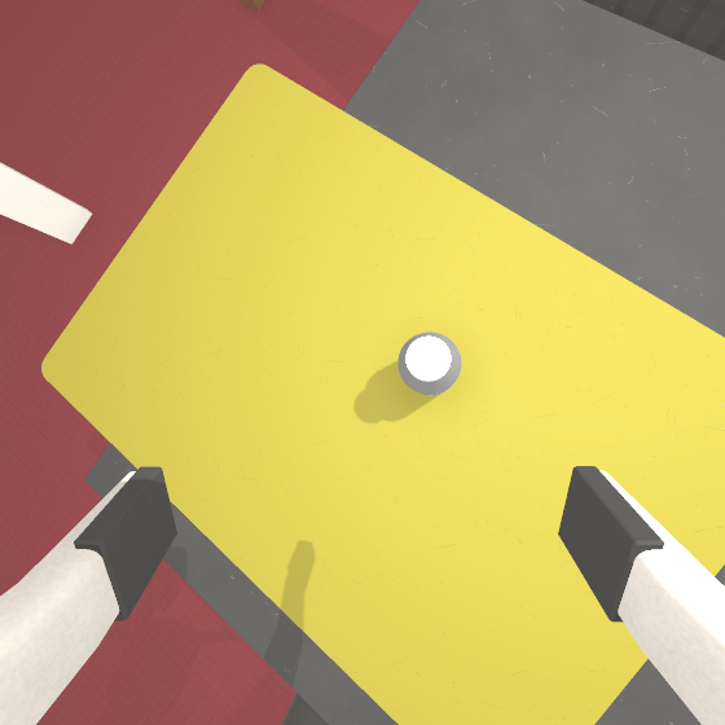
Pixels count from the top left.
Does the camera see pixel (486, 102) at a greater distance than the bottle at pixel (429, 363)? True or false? true
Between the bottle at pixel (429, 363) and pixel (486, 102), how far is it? Around 29.8 cm, point to point.
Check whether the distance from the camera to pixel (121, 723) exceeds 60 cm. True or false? true
